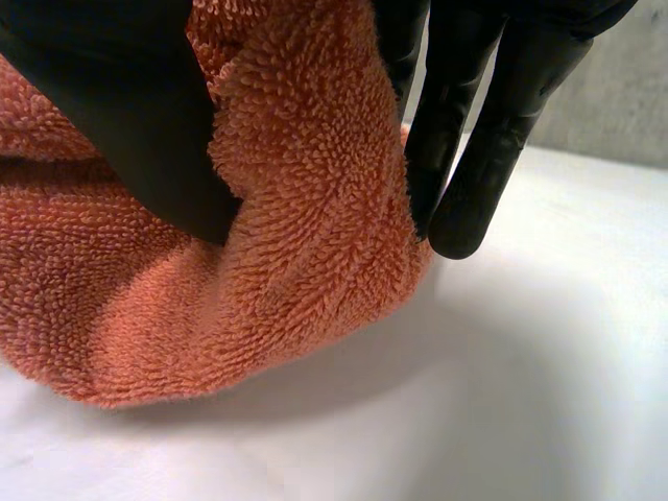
(1) What is the distance between the camera and point (620, 158)? Roughly is fine. Tell me briefly.
Solution: In this image, the depth of point (620, 158) is roughly 0.48 meters.
(2) Point (598, 41): more than 0.3 meters from the lens or not? Reply YES or NO.
Solution: YES
(3) What is the direct line distance between point (620, 158) and point (598, 41)? Roughly is fine. Tell me briefly.
Solution: Straight-line distance, point (620, 158) to point (598, 41): 0.14 meters.
(4) Estimate depth: point (568, 124). Roughly is fine. Tell me briefly.
Solution: Relative to the camera, point (568, 124) sits at a depth of 0.51 meters.
